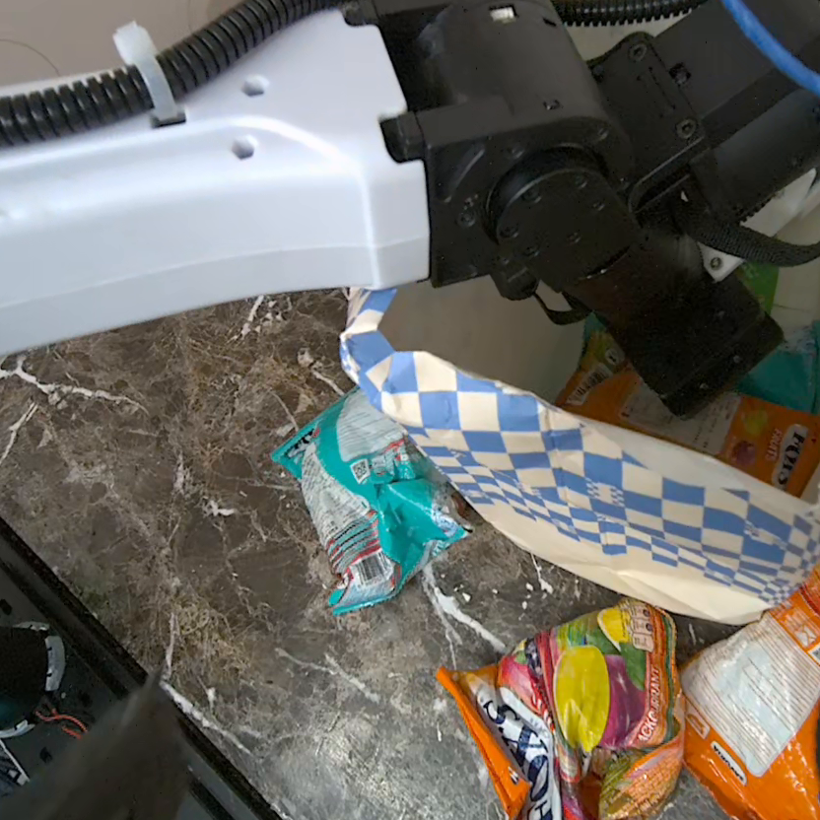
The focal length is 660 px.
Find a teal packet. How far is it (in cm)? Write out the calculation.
Pixel: (380, 503)
Opposite edges: (298, 433), (411, 573)
Apparent size = sqrt((411 - 298)^2 + (573 - 433)^2) = 180 px
Real size ≈ 11.6 cm
Depth = focal length * real size / apparent size = 660 * 11.6 / 180 = 42.5 cm
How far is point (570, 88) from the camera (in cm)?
18.3
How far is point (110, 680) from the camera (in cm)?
46.7
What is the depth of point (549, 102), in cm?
17.8
